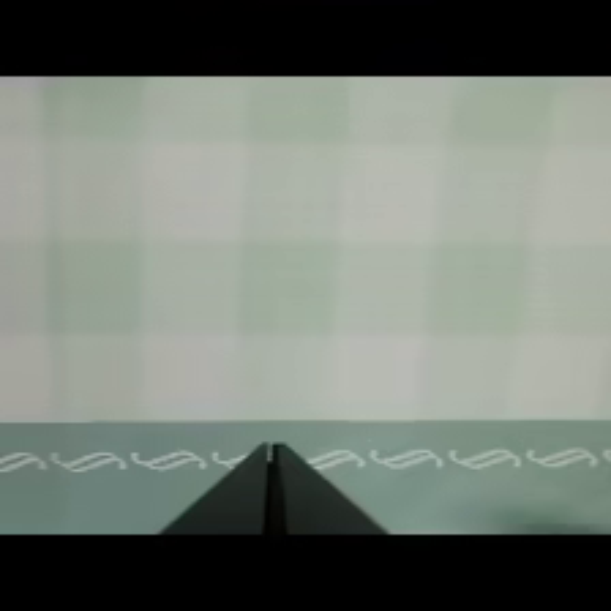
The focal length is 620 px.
How far away does the spot at pixel <192, 203> sit from the point where this was shot? Roughly is fine.
The camera is 27cm from the spot at pixel <192, 203>.
Camera distance of the spot at pixel <107, 148>? Roughly is fine.
It's roughly 26cm from the lens.
Say which is more distant from the camera: the spot at pixel <293, 162> or the spot at pixel <331, 467>.
Farther: the spot at pixel <331, 467>
If I'm looking through this camera, how far away is the spot at pixel <238, 225>? Roughly is fine.
27cm or so.
What's the as-the-crow-flies distance from the spot at pixel <216, 350> to the spot at pixel <107, 148>? Roughly is fine.
approx 10cm
From this vantage point, how far off is the spot at pixel <320, 186>? Roughly is fine.
It's roughly 27cm from the lens.
